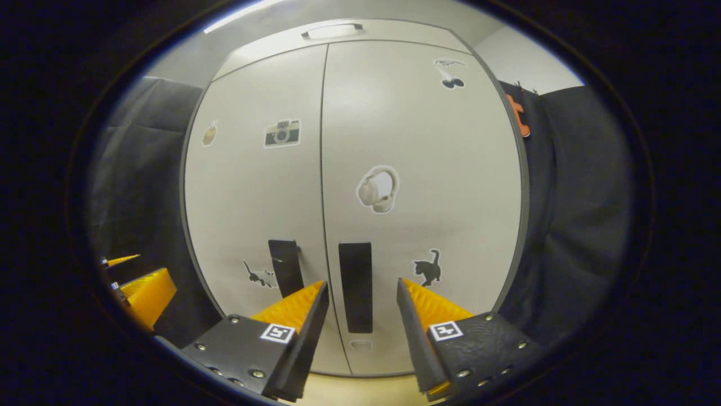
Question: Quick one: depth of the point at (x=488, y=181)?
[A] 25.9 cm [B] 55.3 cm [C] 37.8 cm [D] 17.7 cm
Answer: D

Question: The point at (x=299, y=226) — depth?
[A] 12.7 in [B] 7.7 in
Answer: B

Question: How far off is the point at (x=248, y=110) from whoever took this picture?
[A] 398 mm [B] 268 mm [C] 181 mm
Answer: C

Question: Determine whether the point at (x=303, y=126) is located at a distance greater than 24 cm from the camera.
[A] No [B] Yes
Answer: A

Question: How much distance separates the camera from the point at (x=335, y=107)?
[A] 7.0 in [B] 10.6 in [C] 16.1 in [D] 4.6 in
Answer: A

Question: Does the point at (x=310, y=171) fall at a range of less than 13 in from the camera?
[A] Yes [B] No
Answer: A

